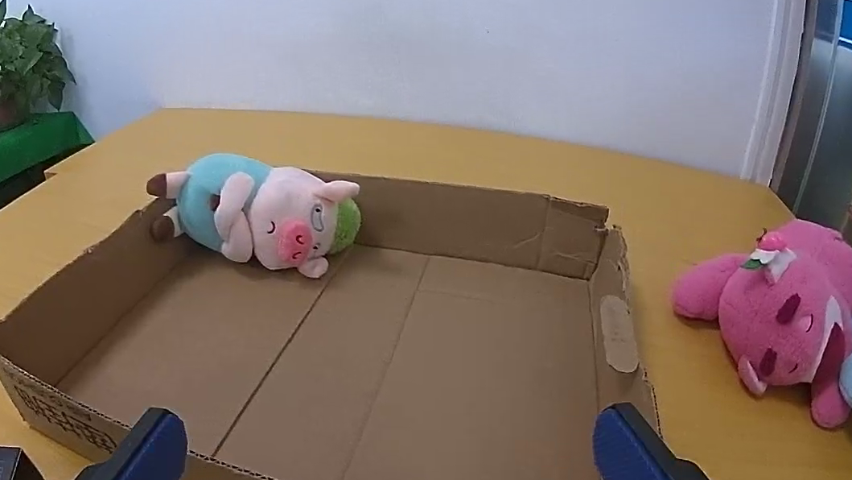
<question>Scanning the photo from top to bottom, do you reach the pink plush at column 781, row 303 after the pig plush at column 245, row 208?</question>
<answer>Yes</answer>
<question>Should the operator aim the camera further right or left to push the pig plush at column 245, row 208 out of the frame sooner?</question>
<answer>Right</answer>
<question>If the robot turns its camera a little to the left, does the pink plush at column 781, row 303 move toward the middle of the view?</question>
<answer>No</answer>
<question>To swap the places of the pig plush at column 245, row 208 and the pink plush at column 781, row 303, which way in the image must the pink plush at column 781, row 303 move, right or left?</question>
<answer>Left</answer>
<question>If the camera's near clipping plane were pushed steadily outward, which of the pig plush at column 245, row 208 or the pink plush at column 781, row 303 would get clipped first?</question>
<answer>The pink plush</answer>
